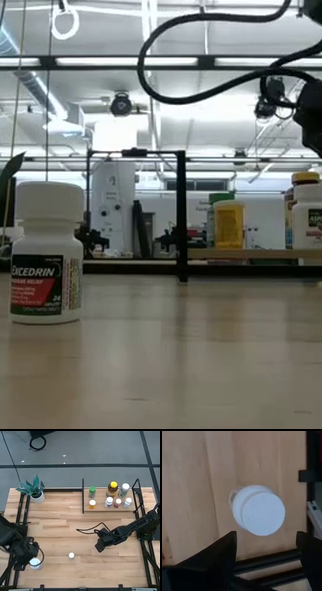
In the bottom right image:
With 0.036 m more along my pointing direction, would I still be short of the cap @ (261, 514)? yep
